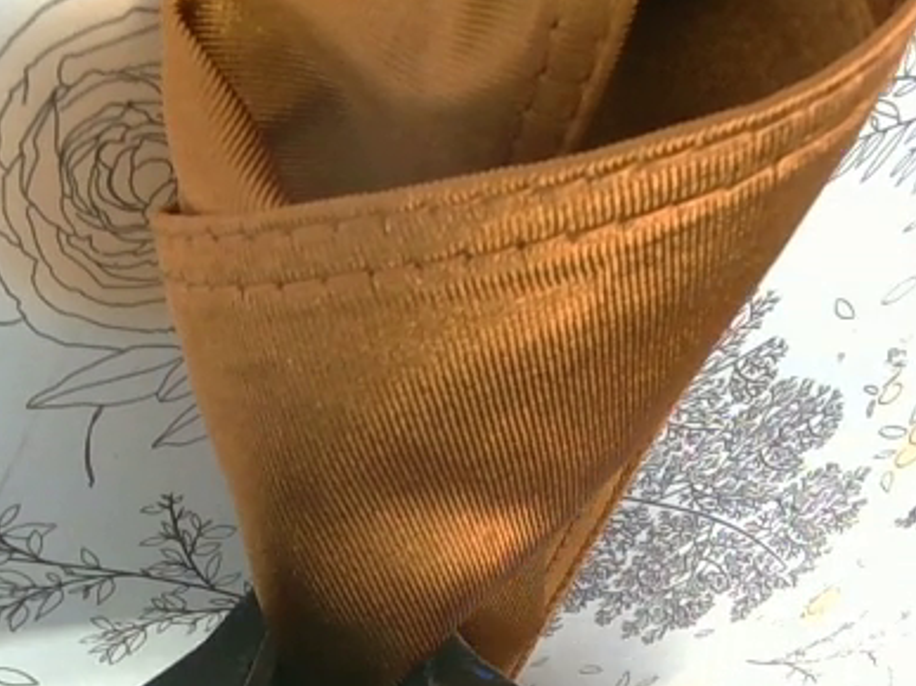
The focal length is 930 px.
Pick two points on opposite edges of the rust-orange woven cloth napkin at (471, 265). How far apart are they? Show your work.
Actual span ~ 5.9 cm
Edges: (165, 76), (680, 395)
Span in the image = sqrt((680 - 165)**2 + (395 - 76)**2) = 606 px
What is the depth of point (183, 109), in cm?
8.9
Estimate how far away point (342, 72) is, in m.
0.095
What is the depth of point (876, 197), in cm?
14.2
